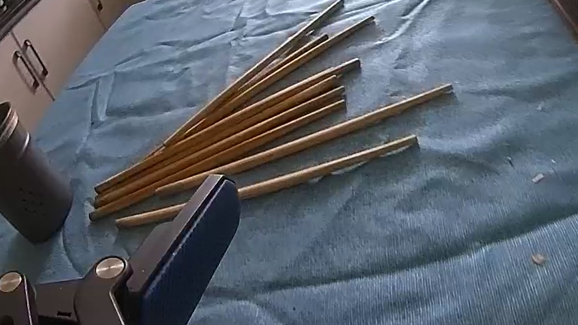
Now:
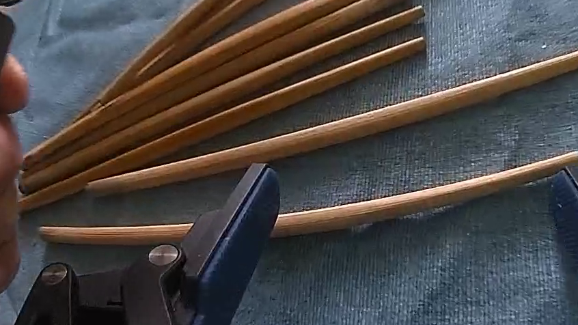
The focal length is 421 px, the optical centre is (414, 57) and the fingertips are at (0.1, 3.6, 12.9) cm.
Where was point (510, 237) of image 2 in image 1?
[384, 175]
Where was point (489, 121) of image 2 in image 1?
[375, 131]
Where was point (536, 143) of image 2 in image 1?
[397, 137]
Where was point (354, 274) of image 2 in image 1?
[311, 200]
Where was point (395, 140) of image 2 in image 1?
[329, 144]
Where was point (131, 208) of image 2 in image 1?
[183, 197]
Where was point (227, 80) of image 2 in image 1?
[239, 131]
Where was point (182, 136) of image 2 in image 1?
[215, 158]
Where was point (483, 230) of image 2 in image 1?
[371, 173]
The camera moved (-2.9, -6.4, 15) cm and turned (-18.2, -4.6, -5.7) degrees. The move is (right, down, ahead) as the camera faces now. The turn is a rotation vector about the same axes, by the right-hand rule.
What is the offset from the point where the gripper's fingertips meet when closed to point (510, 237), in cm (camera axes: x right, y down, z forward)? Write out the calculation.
In image 1: (384, 175)
Lens distortion: noticeable, but triangulation still works here
Corrected for the turn = (384, 175) rotated by (18.2, 4.6, 5.7) degrees = (414, 37)
Parallax in y = 37 − 237 = -200 px
Pixels from centre = 37 − 57 = -20 px
Depth = (focal length × move down − pixels from centre × move ahead) ÷ parallax = (421 × (-6.4) − (-20) × 15) ÷ (-200) = (-2694.4 − (-300)) ÷ (-200) = -2394.4 ÷ (-200) = 12.0 cm
Right of the camera ≈ 3.0 cm
Down from the camera ≈ 5.6 cm
Offset = (right, down, depth) − fingertips = (3.0, 5.6, 12.0) − (0.1, 3.6, 12.9) = (2.9, 2.0, -0.9) cm
Would closing now pinch that exact spot? maybe
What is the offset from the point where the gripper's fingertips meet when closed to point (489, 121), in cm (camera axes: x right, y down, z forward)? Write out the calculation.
In image 1: (375, 131)
Lens distortion: small
Corrected for the turn = (375, 131) rotated by (18.2, 4.6, 5.7) degrees = (409, -6)
Parallax in y = -6 − 121 = -127 px
Pixels from centre = -6 − 57 = -63 px
Depth = (focal length × move down − pixels from centre × move ahead) ÷ parallax = (421 × (-6.4) − (-63) × 15) ÷ (-127) = (-2694.4 − (-945)) ÷ (-127) = -1749.4 ÷ (-127) = 13.8 cm
Right of the camera = (x − centre x) × depth ÷ focal length = (489 − 414) × 13.8 ÷ 421 = 2.5 cm
Down from the camera = (y − centre y) × depth ÷ focal length = (121 − 57) × 13.8 ÷ 421 = 2.1 cm
Offset = (right, down, depth) − fingertips = (2.5, 2.1, 13.8) − (0.1, 3.6, 12.9) = (2.4, -1.5, 0.9) cm
Would closing now pinch that exact spot? maybe
